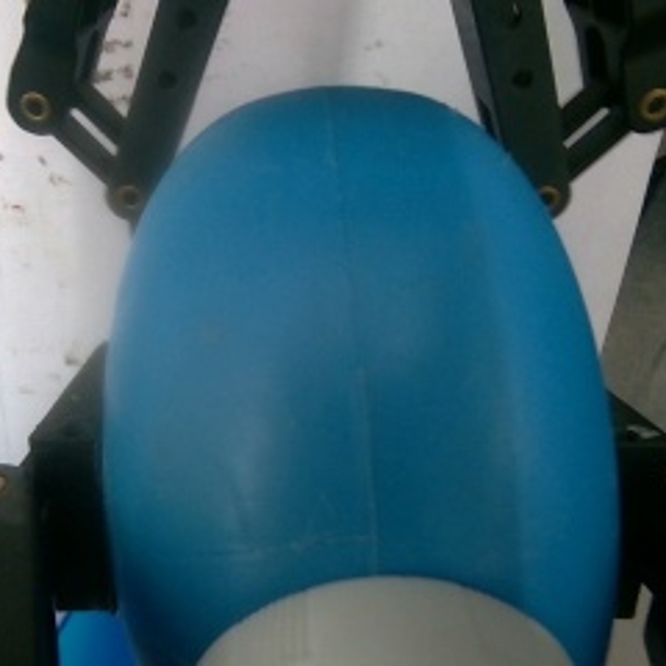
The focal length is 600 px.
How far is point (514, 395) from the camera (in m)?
0.064
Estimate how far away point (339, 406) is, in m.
0.064
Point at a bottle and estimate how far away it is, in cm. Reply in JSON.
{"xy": [353, 364], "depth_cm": 6.5}
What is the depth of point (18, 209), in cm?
28.1
